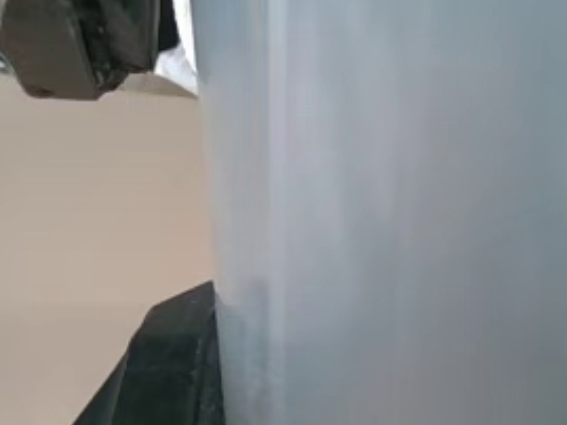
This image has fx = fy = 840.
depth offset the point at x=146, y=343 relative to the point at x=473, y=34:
2.0 cm
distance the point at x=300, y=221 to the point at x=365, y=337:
1.0 cm
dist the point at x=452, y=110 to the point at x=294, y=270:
1.7 cm
